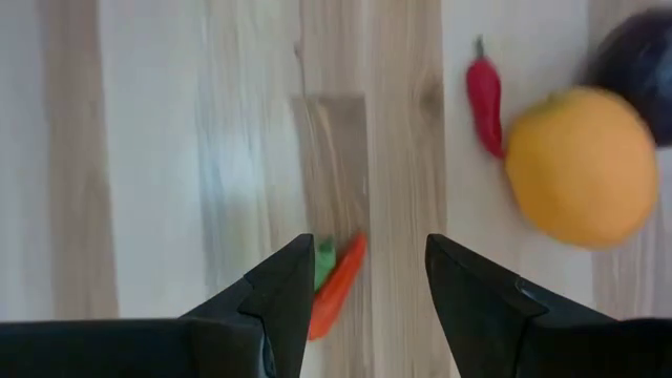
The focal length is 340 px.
Work out how far the small orange chili located at (338,282) is from the camera's viewpoint.
roughly 17.3cm

Distance between the small green chili located at (323,264) and the red chili located at (485,104) please
roughly 11.8cm

What's the depth of the spot at (524,123) in this frame?
roughly 16.5cm

How far back from the lens is the orange fruit located at (580,169)?
roughly 14.6cm

